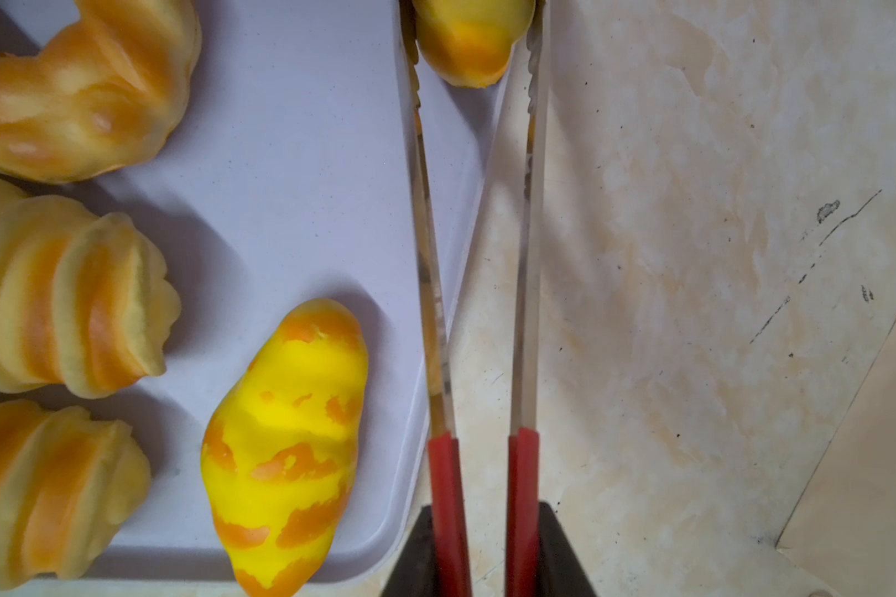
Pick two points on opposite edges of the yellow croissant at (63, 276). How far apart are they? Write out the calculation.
Real size: about 6.1 cm
Edge pixels: (63, 197), (63, 383)
Size in pixels = 383 - 197 = 186 px
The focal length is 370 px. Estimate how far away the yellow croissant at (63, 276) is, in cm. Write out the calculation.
Depth = focal length * real size / size in pixels = 370 * 6.1 / 186 = 12.1 cm
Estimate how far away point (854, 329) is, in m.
0.280
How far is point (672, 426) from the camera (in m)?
0.248
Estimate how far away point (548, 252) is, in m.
0.206
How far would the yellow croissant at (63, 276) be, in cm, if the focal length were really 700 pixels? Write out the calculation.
Depth = focal length * real size / size in pixels = 700 * 6.1 / 186 = 23.0 cm
